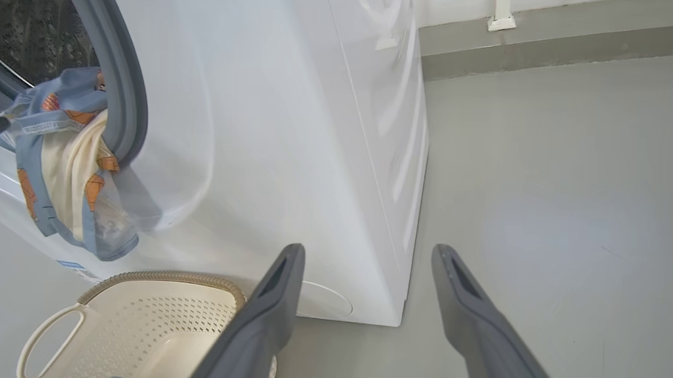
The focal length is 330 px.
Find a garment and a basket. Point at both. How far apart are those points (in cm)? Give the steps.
Garment: pixel (57, 114), depth ≈ 28.4 cm
Basket: pixel (156, 315), depth ≈ 48.9 cm
Offset across the image ≈ 25.6 cm
Depth offset = 48.9 - 28.4 = 20.5 cm
Total distance = sqrt(offset across the image^2 + depth offset^2) = sqrt(25.6^2 + 20.5^2) = 32.8 cm
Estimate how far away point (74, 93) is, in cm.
31.1
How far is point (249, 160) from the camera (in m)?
0.247
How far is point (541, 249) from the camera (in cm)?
46.9
